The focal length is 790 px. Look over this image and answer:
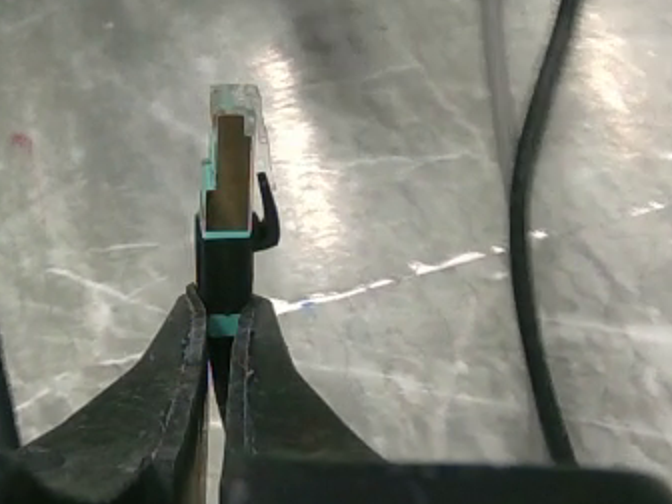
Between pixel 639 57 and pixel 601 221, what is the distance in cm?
5.1

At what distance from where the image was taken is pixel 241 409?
9.0 centimetres

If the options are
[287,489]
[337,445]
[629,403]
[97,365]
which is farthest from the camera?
[97,365]

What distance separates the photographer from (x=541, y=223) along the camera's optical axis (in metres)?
0.253

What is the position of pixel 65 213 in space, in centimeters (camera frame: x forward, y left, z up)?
(30.0, 10.6, 1.5)

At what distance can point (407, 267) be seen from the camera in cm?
26.4

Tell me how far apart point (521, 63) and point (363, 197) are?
0.066 metres

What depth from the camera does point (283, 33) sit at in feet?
0.906

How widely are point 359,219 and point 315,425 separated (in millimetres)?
185

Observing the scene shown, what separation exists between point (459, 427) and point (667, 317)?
0.071 m

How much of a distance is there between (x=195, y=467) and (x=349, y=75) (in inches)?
8.36

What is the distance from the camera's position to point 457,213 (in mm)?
260

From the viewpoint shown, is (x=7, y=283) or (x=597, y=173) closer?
(x=597, y=173)

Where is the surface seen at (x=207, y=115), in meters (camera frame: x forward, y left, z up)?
(0.284, 0.047, 0.050)

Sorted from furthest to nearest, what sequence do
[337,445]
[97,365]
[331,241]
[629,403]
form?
[97,365] → [331,241] → [629,403] → [337,445]

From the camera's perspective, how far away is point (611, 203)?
0.248 meters

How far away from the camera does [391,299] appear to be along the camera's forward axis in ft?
0.869

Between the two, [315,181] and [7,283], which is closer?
[315,181]

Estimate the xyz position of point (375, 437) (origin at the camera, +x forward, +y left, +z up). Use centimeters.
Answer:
(26.6, -1.2, -6.1)

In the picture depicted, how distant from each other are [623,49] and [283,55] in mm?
110

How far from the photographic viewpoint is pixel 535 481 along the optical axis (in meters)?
0.035

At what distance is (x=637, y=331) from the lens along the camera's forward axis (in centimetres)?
24.6
